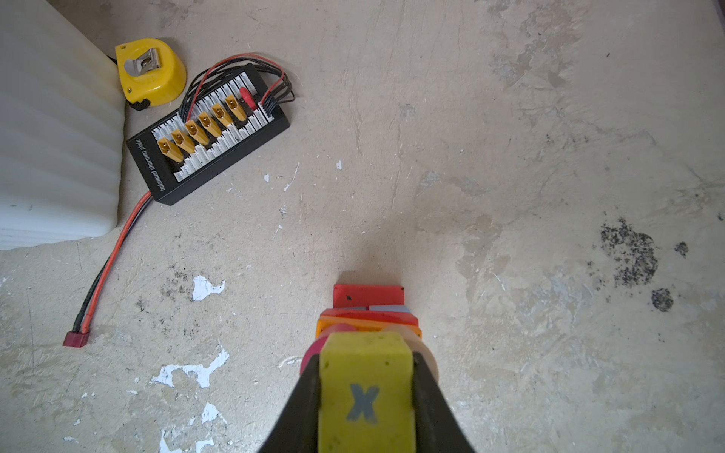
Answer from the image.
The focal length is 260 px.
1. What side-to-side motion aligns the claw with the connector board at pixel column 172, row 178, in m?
left 0.17
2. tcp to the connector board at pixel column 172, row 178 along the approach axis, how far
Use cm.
17
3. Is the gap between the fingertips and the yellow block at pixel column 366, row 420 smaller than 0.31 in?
No.
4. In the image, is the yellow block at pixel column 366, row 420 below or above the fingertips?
Below.
